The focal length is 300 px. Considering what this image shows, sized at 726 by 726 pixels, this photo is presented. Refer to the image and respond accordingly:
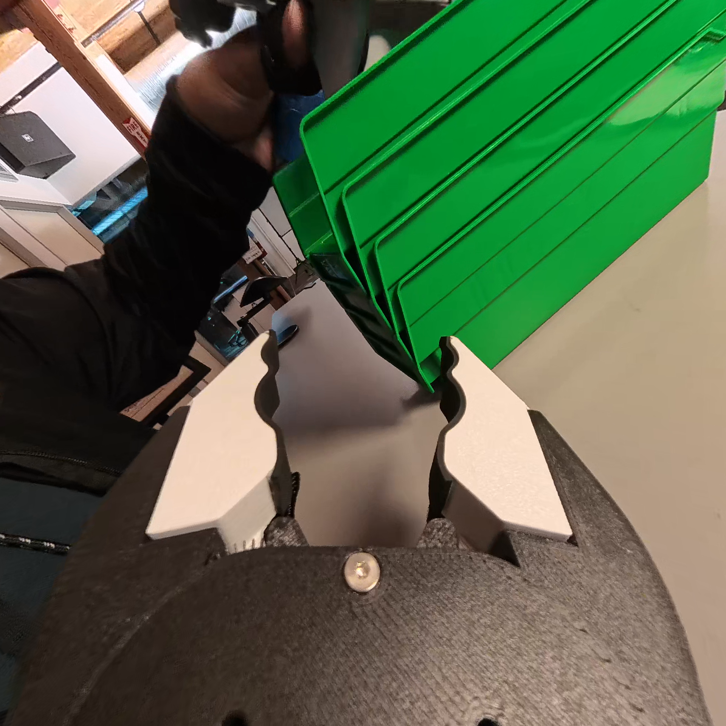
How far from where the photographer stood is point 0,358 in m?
0.255

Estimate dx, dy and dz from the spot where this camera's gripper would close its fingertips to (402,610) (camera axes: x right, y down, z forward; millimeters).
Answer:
(7, 52, -107)

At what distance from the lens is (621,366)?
0.555 feet

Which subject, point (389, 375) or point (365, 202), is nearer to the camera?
point (365, 202)

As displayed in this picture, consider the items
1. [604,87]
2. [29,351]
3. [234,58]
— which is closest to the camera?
[604,87]

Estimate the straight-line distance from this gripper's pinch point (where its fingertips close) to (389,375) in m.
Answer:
0.143

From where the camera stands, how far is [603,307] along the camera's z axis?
8.13 inches

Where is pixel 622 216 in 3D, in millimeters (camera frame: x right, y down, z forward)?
(182, -103, 214)

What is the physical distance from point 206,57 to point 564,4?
21.4cm

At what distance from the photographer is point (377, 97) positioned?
12.6 cm

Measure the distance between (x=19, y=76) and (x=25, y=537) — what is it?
4948 millimetres

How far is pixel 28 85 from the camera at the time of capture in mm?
2641

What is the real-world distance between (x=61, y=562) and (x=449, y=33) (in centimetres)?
36.6

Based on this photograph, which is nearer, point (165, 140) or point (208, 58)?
point (208, 58)

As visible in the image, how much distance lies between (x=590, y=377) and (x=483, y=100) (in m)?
0.155

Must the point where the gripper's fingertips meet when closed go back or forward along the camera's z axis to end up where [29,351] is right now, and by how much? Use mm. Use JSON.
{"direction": "forward", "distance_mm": 120}

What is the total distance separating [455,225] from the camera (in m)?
0.162

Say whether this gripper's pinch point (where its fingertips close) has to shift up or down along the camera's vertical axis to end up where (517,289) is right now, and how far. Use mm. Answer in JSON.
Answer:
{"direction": "up", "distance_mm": 33}

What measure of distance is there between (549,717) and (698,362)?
0.185 m

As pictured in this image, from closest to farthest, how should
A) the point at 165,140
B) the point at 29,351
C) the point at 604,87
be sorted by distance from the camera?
the point at 604,87
the point at 165,140
the point at 29,351

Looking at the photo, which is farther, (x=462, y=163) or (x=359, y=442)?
(x=359, y=442)

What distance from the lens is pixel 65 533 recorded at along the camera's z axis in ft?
0.696

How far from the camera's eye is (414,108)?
13.3cm

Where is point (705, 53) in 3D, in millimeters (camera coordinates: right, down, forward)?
(208, -188, 184)

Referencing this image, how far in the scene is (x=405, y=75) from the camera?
128 mm

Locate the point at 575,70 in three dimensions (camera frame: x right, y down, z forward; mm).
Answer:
(108, -149, 155)

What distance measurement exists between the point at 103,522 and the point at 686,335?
0.820ft
